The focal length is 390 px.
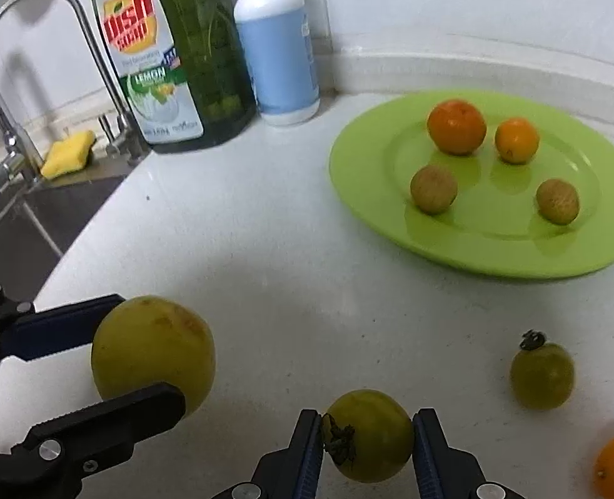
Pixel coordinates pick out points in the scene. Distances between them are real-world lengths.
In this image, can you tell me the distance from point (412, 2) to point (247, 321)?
0.32 m

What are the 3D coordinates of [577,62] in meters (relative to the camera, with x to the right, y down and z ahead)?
(0.243, -0.195, 0.272)

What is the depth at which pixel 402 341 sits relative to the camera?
0.17m

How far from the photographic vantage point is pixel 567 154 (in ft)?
0.78

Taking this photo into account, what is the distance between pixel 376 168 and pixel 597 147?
0.17 meters

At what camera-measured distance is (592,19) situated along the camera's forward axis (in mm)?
236

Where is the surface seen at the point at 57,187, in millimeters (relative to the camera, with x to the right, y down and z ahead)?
(-359, -103, 468)

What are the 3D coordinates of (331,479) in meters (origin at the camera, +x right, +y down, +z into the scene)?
(0.007, 0.090, 0.133)

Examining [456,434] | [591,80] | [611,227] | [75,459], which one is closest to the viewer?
[75,459]

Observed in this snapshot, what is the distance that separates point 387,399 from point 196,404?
6.9 cm

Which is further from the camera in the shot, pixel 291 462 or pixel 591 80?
pixel 591 80

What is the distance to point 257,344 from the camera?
187mm

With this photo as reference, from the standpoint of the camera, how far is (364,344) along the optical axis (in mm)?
174

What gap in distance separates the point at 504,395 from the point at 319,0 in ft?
1.23

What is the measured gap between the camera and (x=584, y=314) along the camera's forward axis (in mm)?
156

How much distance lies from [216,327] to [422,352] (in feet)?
0.35

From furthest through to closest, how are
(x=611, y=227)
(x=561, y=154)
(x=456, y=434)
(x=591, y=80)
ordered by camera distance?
(x=591, y=80) > (x=561, y=154) > (x=611, y=227) > (x=456, y=434)

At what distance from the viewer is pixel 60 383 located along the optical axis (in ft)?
0.65

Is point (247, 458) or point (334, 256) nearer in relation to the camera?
point (247, 458)

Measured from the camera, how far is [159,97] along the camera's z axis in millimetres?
313

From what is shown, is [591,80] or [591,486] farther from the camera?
[591,80]

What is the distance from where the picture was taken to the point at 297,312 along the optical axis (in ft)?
0.64

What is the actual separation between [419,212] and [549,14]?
255 mm
